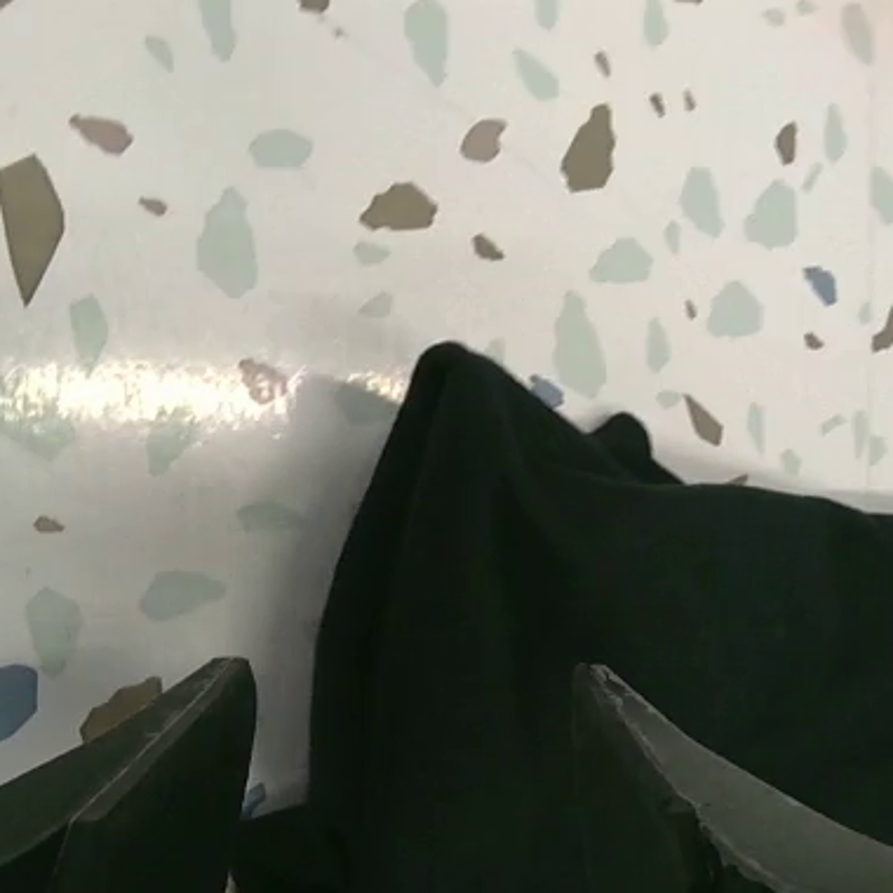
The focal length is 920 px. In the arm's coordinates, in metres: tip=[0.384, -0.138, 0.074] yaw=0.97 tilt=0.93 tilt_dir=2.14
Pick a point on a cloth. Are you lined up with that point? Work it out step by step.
Cloth: pixel (706, 666)
Where the gripper would land if it went straight down: (293, 639)
Offset right in the picture ≈ 0.107 m
Offset up in the picture ≈ -0.011 m
Picture right, in the arm's axes = (cos(yaw), sin(yaw)) = (cos(0.97), sin(0.97)) = (0.565, 0.825)
Picture up, in the arm's axes = (-sin(yaw), cos(yaw)) = (-0.825, 0.565)
Move = offset right · picture right + offset up · picture up = 0.107 · (0.565, 0.825) + (-0.011) · (-0.825, 0.565) = (0.070, 0.082) m
Goal = tip + move = (0.384, -0.138) + (0.070, 0.082) = (0.454, -0.056) m
Distance to move = √(0.070² + 0.082²) = 0.108 m
Lined up (within 0.02 m)? 0.108 ≥ 0.02, so no
